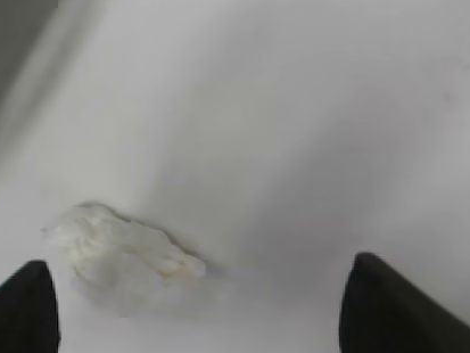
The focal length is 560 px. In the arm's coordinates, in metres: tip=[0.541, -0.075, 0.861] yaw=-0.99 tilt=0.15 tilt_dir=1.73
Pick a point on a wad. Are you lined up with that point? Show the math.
Wad: at (125, 255)
Spot straight below the gripper: (228, 171)
Offset right in the picture ≈ -0.039 m
Offset up in the picture ≈ -0.036 m
Picture right, in the arm's axes = (cos(yaw), sin(yaw)) = (cos(-0.99), sin(-0.99)) = (0.549, -0.836)
Picture up, in the arm's axes = (-sin(yaw), cos(yaw)) = (0.836, 0.549)
Move = offset right × picture right + offset up × picture up = -0.039 × (0.549, -0.836) + (-0.036) × (0.836, 0.549) = (-0.052, 0.013) m
New position = tip + move = (0.541, -0.075) + (-0.052, 0.013) = (0.489, -0.062) m
Length of the move = √((-0.052)² + 0.013²) = 0.054 m
Lined up (within 0.02 m)? 0.054 ≥ 0.02, so no
